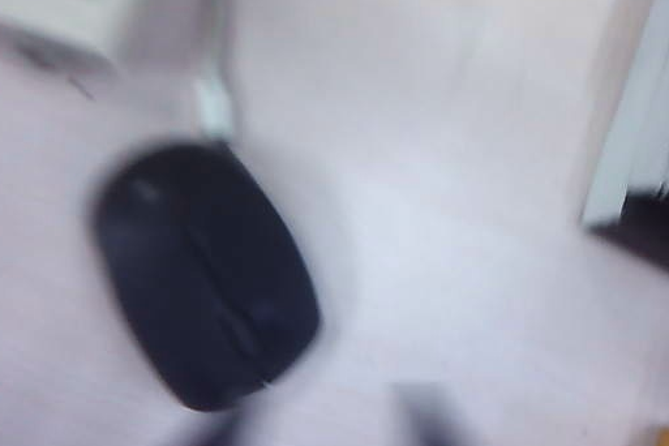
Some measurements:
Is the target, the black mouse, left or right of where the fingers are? My answer: left.
